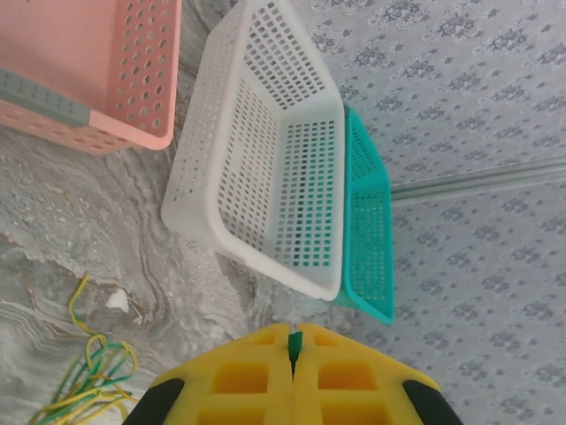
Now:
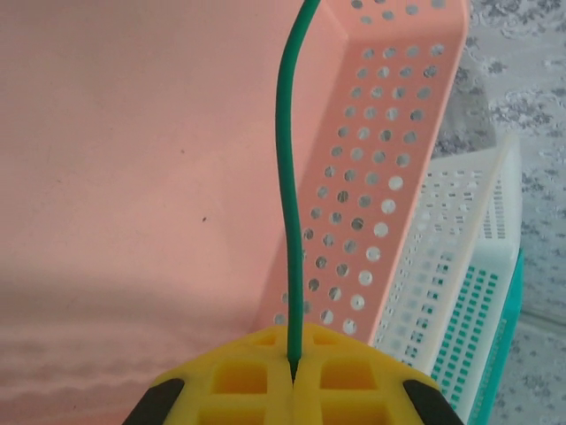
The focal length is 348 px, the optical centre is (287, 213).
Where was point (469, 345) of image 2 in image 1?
[327, 171]
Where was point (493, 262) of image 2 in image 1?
[327, 113]
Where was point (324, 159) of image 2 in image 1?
out of view
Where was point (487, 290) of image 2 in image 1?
[329, 132]
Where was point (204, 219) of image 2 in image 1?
[28, 1]
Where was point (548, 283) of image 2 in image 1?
[395, 146]
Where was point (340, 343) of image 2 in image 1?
on the gripper
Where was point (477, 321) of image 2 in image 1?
[328, 154]
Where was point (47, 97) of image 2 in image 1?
out of view
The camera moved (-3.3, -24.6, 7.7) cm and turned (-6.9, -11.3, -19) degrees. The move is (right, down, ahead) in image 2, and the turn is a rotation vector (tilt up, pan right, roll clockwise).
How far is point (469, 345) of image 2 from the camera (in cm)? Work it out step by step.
In image 1: (327, 171)
Lens distortion: small
With the camera's turn undone = (327, 171) rotated by (6.9, 11.3, 19) degrees = (419, 154)
Parallax in y = 154 - 345 = -191 px
Pixels from centre = 154 - 213 = -59 px
Depth = (focal length · move down - pixels from centre · move ahead) / parallax = (348 · (-24.6) - (-59) · 7.7) / (-191) = (-8560.8 - (-454.3)) / (-191) = -8106.5 / (-191) = 42.4 cm
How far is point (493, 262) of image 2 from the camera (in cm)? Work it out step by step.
In image 1: (327, 113)
Lens distortion: small
With the camera's turn undone = (327, 113) rotated by (6.9, 11.3, 19) degrees = (443, 92)
Parallax in y = 92 - 262 = -170 px
Pixels from centre = 92 - 213 = -121 px
Depth = (focal length · move down - pixels from centre · move ahead) / parallax = (348 · (-24.6) - (-121) · 7.7) / (-170) = (-8560.8 - (-931.7)) / (-170) = -7629.1 / (-170) = 44.9 cm
